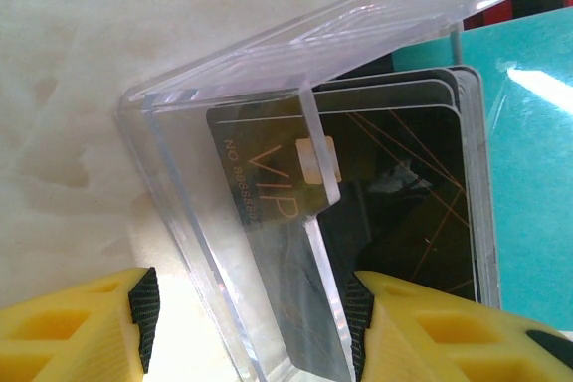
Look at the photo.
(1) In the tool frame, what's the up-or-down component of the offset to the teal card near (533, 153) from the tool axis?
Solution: Should be 0.034 m up.
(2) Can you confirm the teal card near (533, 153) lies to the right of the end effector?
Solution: Yes
